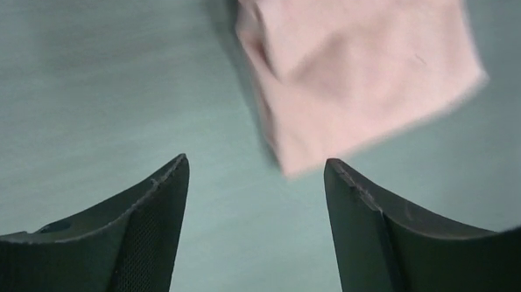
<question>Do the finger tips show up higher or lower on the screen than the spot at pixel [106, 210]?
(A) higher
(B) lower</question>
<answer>(A) higher</answer>
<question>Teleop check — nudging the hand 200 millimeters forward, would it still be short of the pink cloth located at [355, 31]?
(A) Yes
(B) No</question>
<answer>(B) No</answer>
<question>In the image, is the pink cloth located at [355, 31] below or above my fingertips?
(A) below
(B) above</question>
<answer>(B) above</answer>
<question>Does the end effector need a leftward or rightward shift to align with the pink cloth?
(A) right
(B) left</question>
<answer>(A) right</answer>
